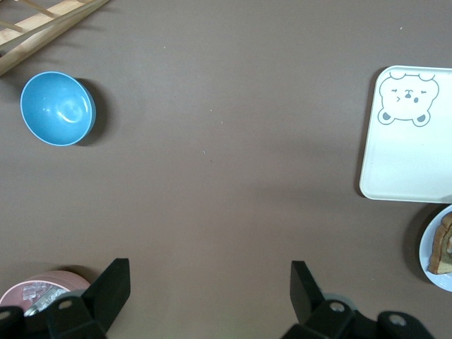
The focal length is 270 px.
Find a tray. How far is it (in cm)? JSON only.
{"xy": [407, 162], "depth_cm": 56.4}
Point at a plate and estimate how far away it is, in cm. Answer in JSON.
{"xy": [436, 280], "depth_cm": 59.2}
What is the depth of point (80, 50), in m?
0.53
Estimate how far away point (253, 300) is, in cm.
63.9
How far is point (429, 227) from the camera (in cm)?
56.0
